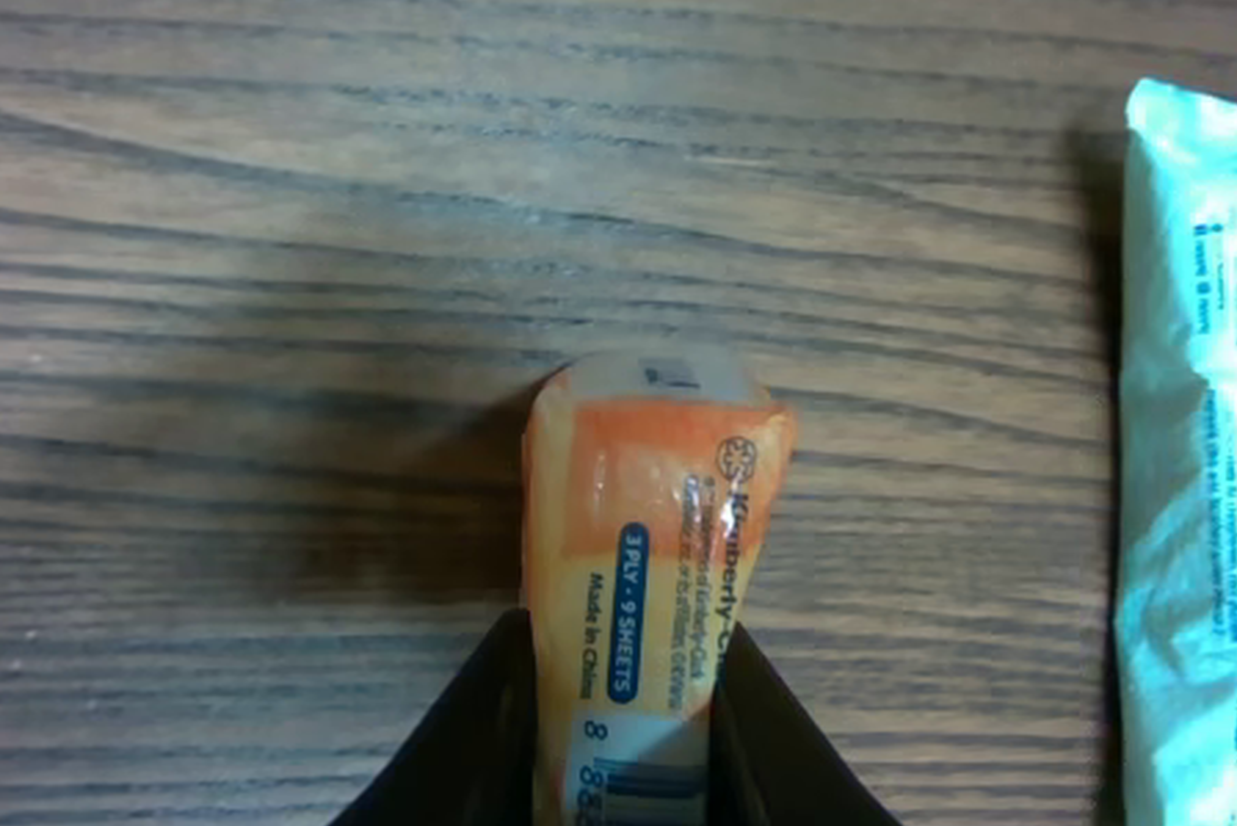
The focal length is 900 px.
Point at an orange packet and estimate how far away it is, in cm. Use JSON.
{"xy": [658, 432], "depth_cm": 7.5}
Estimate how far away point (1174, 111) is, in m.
0.14
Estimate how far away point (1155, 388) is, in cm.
14.6
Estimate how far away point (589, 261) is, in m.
0.14
